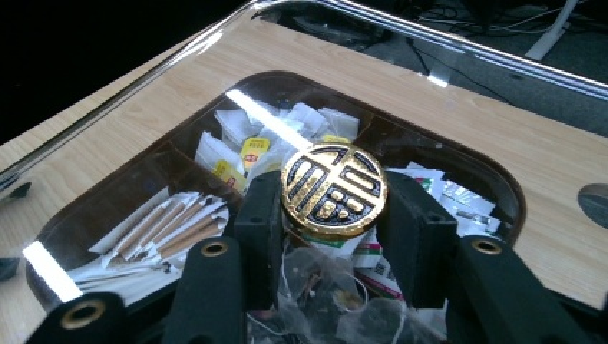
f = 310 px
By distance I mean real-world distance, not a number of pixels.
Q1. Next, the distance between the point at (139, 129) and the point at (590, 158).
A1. 46.4cm

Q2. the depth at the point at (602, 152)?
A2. 29.2cm

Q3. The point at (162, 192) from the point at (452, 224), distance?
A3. 22.7cm

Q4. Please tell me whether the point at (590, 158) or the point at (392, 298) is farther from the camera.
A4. the point at (590, 158)

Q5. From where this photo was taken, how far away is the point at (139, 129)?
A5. 36.0cm

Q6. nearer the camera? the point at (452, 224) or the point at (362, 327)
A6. the point at (452, 224)

